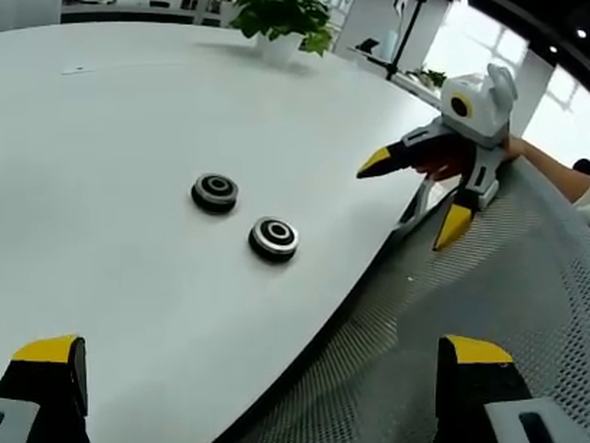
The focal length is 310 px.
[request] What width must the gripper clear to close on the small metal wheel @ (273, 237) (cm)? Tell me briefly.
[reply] 4.1cm wide.
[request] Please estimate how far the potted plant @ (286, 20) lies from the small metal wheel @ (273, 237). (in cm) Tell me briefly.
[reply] Roughly 80.6cm in a straight line.
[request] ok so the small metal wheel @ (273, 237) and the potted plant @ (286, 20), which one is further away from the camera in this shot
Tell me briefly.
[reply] The potted plant, I'd say.
